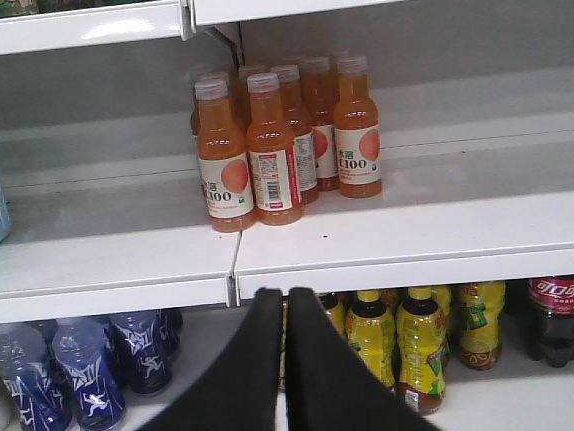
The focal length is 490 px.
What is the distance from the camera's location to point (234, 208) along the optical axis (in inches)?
25.82

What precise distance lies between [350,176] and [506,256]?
0.808 feet

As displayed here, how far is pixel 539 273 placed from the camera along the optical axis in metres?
0.554

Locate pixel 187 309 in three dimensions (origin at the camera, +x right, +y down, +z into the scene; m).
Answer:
(-0.204, 0.193, 1.022)

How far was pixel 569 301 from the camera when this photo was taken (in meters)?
0.727

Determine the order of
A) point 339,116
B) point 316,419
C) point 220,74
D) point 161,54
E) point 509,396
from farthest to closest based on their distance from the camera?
point 161,54
point 509,396
point 339,116
point 220,74
point 316,419

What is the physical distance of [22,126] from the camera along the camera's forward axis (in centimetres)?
85.8

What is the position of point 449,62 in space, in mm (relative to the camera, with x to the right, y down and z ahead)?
(263, -249, 801)

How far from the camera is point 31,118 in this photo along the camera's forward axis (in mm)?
852

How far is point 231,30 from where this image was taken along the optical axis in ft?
2.547

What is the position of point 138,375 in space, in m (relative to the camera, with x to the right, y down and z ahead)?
(-0.239, 0.258, 0.809)

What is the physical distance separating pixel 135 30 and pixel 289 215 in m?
0.310

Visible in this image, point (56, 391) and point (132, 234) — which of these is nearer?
point (132, 234)

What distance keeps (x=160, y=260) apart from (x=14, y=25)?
11.87 inches

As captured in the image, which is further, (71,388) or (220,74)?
(71,388)

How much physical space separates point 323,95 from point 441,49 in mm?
231

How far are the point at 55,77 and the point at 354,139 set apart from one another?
51.4 cm

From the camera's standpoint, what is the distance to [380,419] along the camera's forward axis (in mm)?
67

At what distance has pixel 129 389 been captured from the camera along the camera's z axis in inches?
32.68

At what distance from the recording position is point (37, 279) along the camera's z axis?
0.609 metres

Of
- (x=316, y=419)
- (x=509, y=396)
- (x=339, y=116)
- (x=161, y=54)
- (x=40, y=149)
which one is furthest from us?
(x=40, y=149)

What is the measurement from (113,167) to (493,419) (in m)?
0.725
